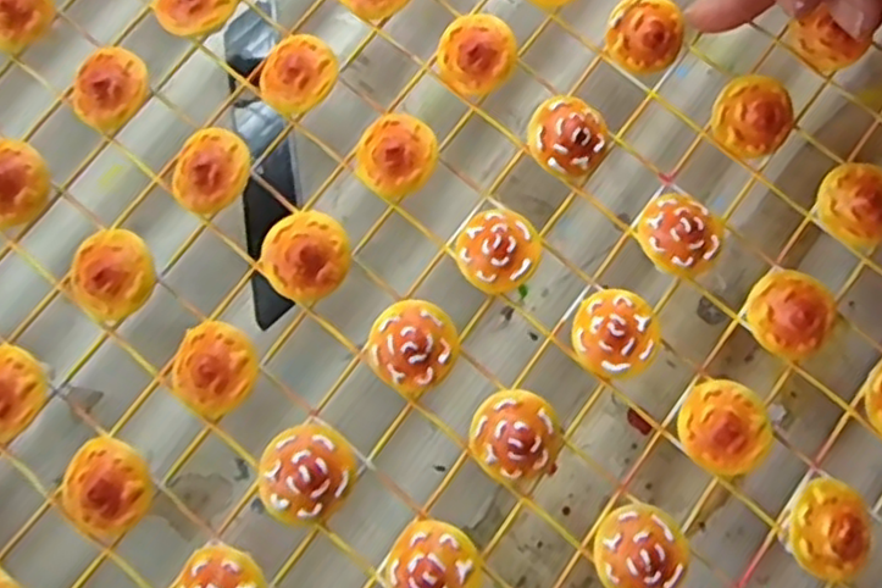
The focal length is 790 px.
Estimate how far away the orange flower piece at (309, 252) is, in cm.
18.2
